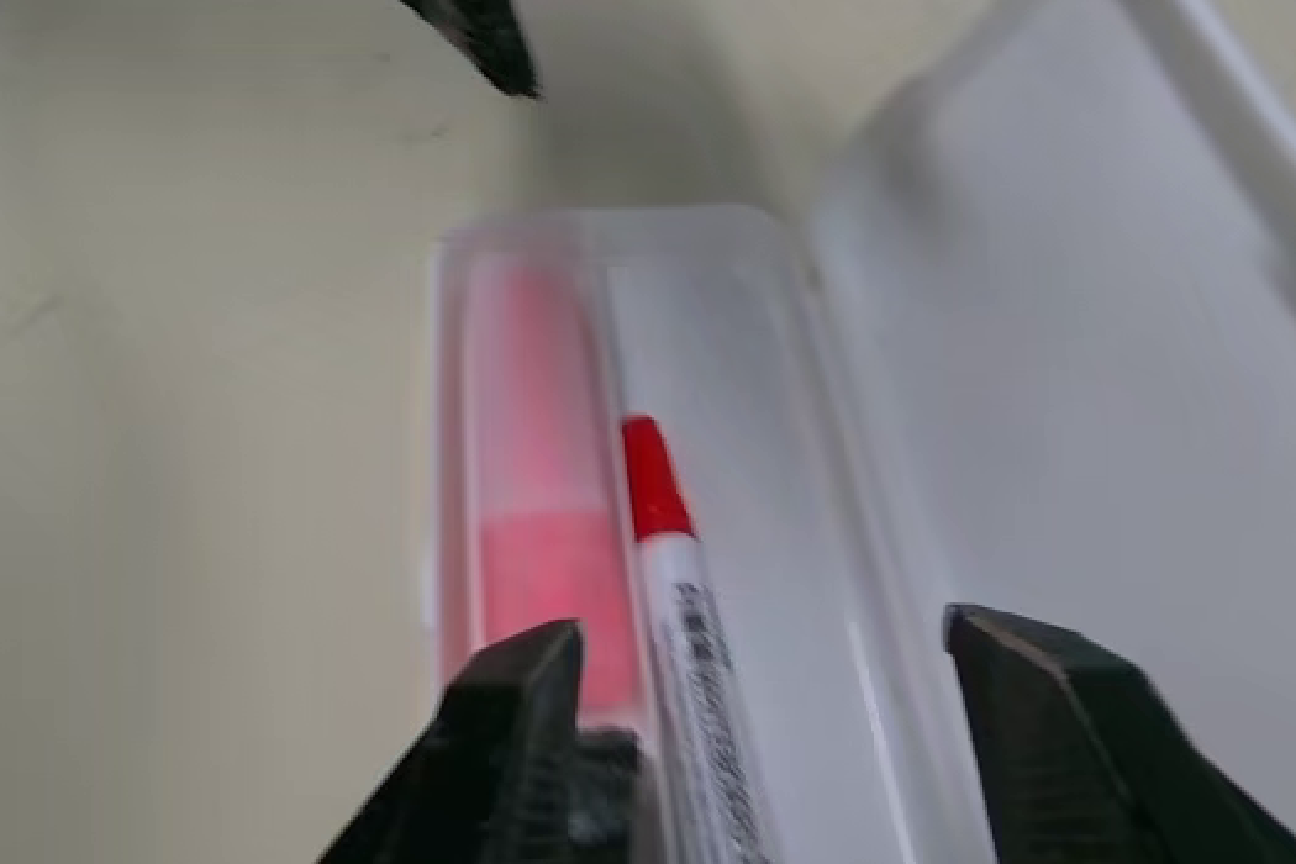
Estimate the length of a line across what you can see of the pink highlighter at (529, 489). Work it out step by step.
Physical size ≈ 2.9 cm
Endpoints: (468, 497), (612, 480)
Size in the image = √((612 - 468)² + (497 - 480)²) = 145 px
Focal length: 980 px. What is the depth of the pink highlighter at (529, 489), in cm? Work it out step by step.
Depth = focal length · physical size / size in the image = 980 · 2.9 / 145 = 19.6 cm
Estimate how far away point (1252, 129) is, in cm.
14.8
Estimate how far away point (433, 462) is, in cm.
20.5
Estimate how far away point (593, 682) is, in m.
0.17
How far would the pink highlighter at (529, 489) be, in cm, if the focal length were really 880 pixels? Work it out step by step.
Depth = focal length · physical size / size in the image = 880 · 2.9 / 145 = 17.6 cm
